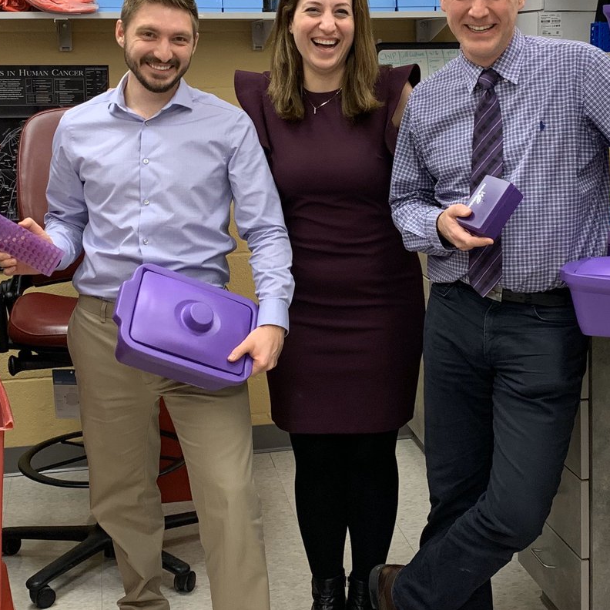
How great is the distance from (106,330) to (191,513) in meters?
1.10

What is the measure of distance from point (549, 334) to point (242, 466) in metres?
0.70

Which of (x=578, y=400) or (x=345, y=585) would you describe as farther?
(x=345, y=585)

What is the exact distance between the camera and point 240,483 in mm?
2252

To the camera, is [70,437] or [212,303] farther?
[70,437]

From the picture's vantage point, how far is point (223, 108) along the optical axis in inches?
90.4

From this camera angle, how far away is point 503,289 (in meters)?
2.03

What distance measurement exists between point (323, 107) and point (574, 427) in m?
0.87

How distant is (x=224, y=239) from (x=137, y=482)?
60cm

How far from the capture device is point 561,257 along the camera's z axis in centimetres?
200

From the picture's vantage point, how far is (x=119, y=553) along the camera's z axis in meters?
2.56

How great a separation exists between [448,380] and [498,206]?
45 centimetres

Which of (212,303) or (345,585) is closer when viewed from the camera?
(212,303)

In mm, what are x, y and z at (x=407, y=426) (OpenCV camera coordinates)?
(393, 467, 4132)

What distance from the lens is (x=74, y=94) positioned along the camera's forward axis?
378 cm

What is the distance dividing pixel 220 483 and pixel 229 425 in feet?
0.40

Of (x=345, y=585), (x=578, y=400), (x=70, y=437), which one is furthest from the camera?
(x=70, y=437)

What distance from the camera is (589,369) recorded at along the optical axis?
88.9 inches

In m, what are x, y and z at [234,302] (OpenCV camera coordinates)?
(-0.14, -0.01, 2.19)

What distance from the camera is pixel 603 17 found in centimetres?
330

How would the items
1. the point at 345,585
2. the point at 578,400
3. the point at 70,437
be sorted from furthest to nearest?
1. the point at 70,437
2. the point at 345,585
3. the point at 578,400

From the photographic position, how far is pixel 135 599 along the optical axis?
101 inches

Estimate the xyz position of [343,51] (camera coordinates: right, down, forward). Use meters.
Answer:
(0.08, -0.52, 2.24)
